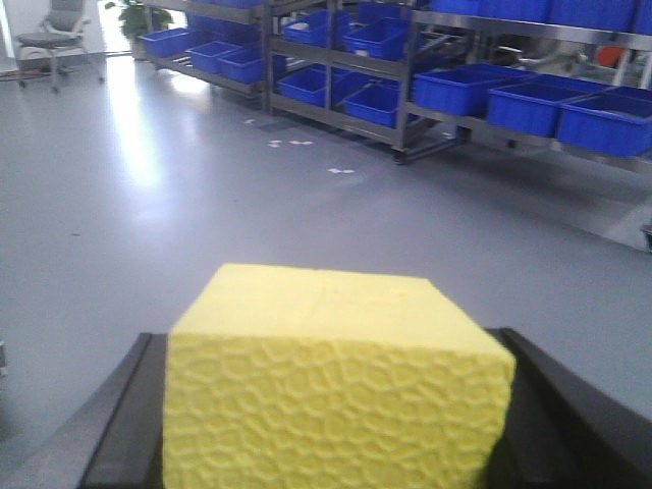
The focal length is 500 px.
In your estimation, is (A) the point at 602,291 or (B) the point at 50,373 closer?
(B) the point at 50,373

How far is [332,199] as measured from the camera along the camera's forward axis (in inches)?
102.16

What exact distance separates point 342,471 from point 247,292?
35mm

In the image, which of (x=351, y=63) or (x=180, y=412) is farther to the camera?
(x=351, y=63)

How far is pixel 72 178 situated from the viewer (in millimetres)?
2763

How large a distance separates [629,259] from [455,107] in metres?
1.064

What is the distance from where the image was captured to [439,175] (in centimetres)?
287.9

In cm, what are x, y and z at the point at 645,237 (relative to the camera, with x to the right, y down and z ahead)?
(143.8, 5.5, 227.8)

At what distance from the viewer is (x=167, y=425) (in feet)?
0.265

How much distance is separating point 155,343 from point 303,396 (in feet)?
0.159

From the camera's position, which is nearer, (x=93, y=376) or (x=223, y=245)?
(x=93, y=376)

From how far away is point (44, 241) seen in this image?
7.158 ft

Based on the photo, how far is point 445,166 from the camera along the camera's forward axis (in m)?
3.001

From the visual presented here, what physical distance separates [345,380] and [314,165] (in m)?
2.939

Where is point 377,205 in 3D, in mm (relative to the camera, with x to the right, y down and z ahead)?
(263, -105, 2543)

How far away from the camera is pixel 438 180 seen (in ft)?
9.255

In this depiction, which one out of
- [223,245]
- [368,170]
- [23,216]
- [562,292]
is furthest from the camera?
[368,170]

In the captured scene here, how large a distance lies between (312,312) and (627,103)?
2.828 metres

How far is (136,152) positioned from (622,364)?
276.4 centimetres

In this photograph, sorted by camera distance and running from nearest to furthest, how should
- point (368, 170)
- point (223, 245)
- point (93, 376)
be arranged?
point (93, 376) → point (223, 245) → point (368, 170)

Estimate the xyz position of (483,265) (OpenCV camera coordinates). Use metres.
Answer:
(0.645, 0.161, 2.059)

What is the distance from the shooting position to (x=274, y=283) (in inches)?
3.94

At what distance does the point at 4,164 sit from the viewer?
9.548 feet
